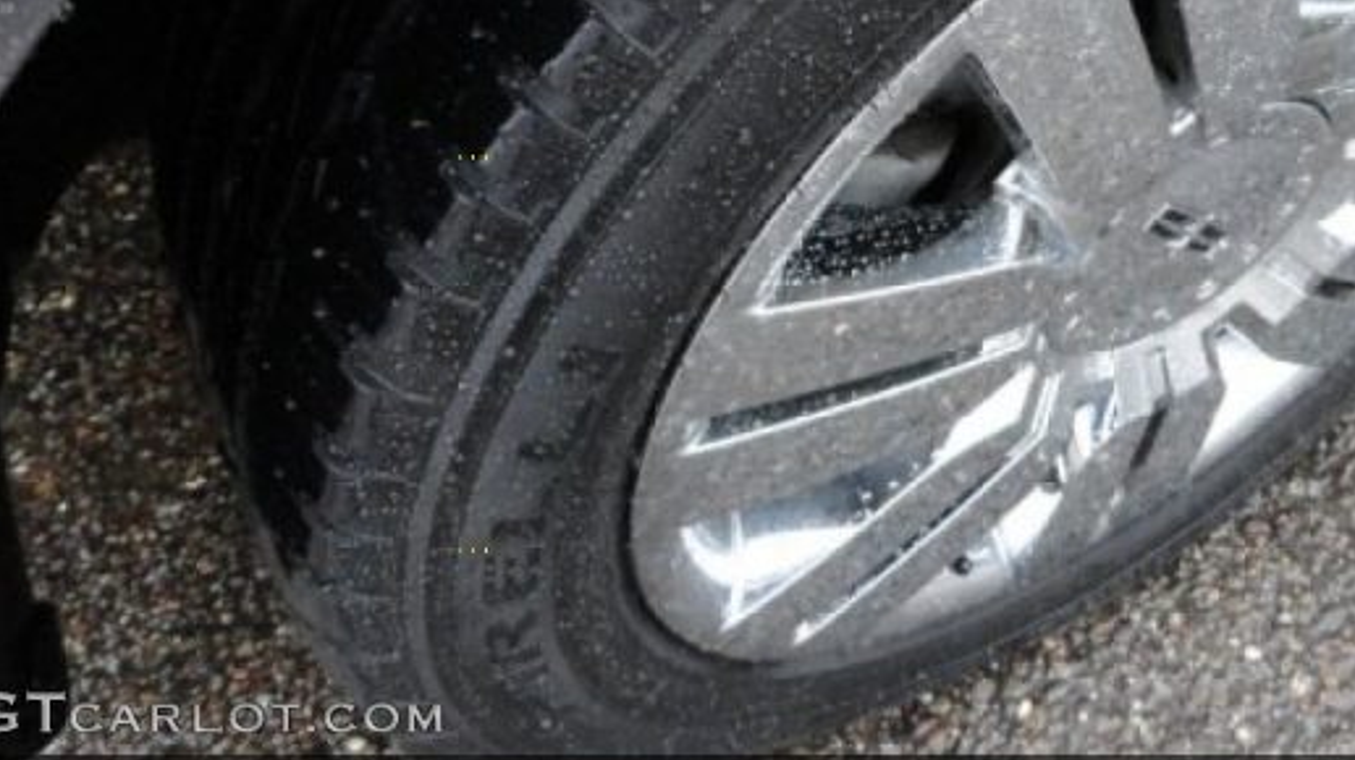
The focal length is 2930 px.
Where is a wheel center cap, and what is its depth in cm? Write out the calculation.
Pixel: (1196, 229)
Edge pixels: (1060, 344), (1322, 116)
Apparent span = sqrt((1322 - 1060)^2 + (344 - 116)^2) = 347 px
Actual span ≈ 14.9 cm
Depth = focal length * actual span / apparent span = 2930 * 14.9 / 347 = 125.8 cm
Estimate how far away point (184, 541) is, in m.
1.421
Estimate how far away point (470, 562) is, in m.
1.147
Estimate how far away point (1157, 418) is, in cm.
133.6
